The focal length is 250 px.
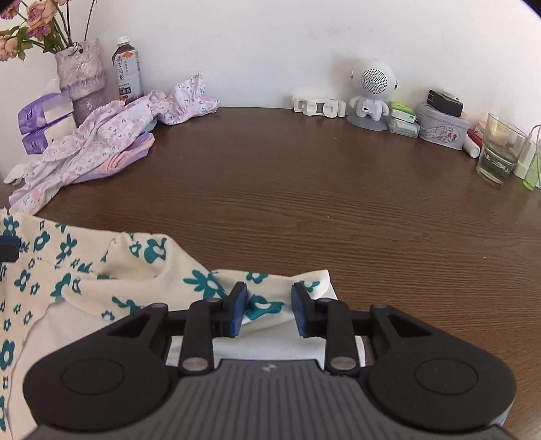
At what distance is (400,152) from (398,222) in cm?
18.1

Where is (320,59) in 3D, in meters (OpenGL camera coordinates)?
(0.098, 0.334, -0.408)

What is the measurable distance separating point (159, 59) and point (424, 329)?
64.5 cm

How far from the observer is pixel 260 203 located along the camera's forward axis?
0.821 ft

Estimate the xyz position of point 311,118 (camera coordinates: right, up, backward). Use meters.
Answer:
(0.078, 0.207, -0.437)

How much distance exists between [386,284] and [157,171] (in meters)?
0.29

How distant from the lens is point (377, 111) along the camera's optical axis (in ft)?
1.32

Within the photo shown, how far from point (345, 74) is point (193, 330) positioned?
51.5 cm

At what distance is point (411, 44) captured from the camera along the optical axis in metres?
0.33

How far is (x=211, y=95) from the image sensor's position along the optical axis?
497 millimetres

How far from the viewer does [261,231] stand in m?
0.22

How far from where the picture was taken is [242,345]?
13.5cm

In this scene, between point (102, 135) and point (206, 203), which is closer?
point (206, 203)

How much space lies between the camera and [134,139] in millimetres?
352

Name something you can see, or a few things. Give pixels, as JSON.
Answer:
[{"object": "glass", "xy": [497, 152]}]

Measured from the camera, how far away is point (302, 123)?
420 mm

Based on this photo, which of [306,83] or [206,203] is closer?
[206,203]

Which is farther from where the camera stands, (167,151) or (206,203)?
(167,151)
